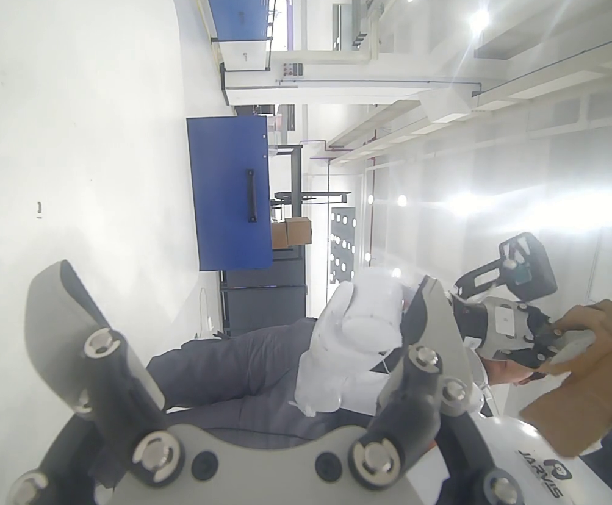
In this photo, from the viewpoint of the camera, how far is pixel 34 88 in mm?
176

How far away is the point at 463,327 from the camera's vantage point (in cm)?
36.6

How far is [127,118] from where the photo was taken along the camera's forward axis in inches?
13.14

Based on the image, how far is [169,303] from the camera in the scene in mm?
464

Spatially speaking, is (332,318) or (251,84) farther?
(251,84)

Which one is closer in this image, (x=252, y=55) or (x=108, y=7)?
(x=108, y=7)

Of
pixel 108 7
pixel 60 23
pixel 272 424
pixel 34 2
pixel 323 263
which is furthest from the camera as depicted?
pixel 323 263

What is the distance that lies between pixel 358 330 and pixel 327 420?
1.961ft

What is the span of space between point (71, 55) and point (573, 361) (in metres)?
0.610

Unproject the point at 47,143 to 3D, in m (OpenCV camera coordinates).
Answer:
(-0.187, -0.081, 0.189)

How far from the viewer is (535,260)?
30.1 centimetres

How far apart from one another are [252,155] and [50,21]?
573 mm

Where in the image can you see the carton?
(592, 383)

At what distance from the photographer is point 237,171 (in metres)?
0.747

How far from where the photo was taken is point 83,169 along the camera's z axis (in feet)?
0.766

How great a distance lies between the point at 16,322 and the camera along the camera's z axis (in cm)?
15.1

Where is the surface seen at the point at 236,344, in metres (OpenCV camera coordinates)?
(-0.239, 0.317, 0.978)

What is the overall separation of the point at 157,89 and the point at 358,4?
25.951ft
